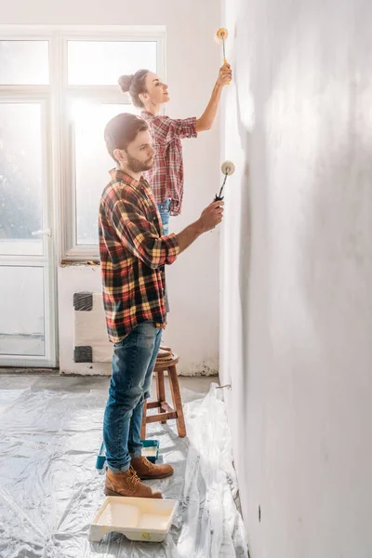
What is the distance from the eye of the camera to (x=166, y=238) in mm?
1987

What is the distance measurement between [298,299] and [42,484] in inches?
69.8

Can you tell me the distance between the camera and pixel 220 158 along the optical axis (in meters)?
3.65

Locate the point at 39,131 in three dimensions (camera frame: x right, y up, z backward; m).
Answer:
(-1.01, 1.02, -4.02)

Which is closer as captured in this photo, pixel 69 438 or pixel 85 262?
pixel 69 438

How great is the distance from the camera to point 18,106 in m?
4.02

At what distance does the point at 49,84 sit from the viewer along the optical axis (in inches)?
156

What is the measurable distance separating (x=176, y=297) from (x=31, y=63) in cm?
188

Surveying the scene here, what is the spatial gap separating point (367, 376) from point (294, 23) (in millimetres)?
702

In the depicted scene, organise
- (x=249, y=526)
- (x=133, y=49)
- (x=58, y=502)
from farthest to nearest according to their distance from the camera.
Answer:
(x=133, y=49) > (x=58, y=502) > (x=249, y=526)

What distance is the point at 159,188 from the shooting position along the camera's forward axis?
2.60 meters

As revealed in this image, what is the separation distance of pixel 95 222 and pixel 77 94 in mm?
875

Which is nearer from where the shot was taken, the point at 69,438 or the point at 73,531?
the point at 73,531

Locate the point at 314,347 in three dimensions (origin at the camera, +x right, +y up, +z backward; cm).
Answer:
(19, -10, -87)

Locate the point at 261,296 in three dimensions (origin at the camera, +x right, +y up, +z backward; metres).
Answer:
(0.20, -0.05, -1.54)

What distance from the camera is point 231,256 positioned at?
2.68 m

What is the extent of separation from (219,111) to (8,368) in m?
2.29

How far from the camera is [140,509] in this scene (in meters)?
2.07

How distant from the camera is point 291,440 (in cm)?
107

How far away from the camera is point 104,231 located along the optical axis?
2.11 meters

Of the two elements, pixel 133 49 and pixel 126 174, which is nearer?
pixel 126 174

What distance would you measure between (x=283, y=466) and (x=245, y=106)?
4.21ft

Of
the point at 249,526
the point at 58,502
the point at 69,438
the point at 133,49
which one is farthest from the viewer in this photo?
the point at 133,49
